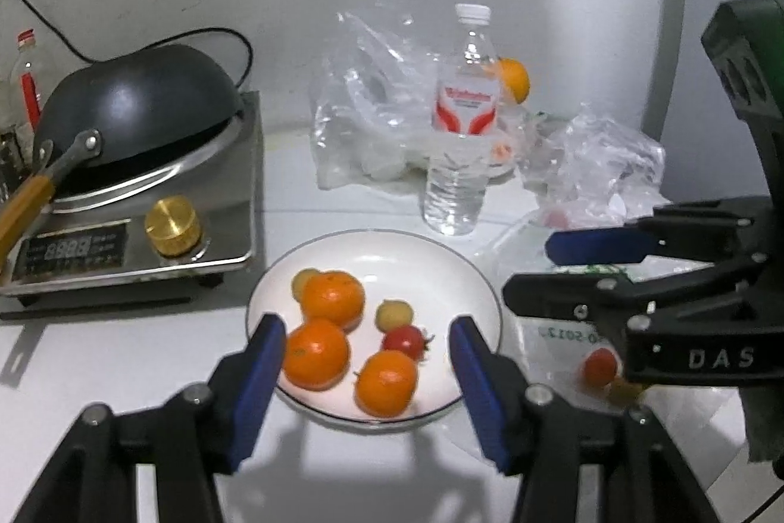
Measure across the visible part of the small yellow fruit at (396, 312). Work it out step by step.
Real span ≈ 2.6 cm
Edges: (375, 320), (411, 307)
Span in pixels = √((411 − 375)² + (320 − 307)²) = 38 px
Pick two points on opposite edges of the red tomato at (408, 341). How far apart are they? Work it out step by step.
Real span ≈ 2.8 cm
Edges: (387, 333), (427, 348)
Span in pixels = √((427 − 387)² + (348 − 333)²) = 43 px
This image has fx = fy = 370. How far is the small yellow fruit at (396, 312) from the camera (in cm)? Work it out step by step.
Distance from the camera = focal length × real span ÷ span in pixels = 370 × 2.6 ÷ 38 = 25.3 cm
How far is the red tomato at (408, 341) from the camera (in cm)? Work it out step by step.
Distance from the camera = focal length × real span ÷ span in pixels = 370 × 2.8 ÷ 43 = 24.1 cm
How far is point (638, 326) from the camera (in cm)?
7.4
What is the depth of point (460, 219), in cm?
36.2
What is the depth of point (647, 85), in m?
0.71
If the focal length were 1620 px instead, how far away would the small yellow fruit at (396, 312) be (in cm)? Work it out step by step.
Distance from the camera = focal length × real span ÷ span in pixels = 1620 × 2.6 ÷ 38 = 110.8 cm
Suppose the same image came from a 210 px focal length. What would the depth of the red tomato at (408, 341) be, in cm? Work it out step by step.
Distance from the camera = focal length × real span ÷ span in pixels = 210 × 2.8 ÷ 43 = 13.7 cm
